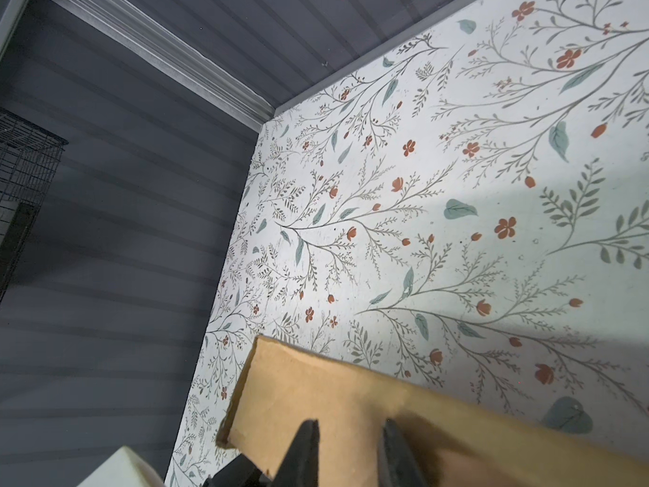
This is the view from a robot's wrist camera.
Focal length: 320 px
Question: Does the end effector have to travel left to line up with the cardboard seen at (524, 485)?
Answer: No

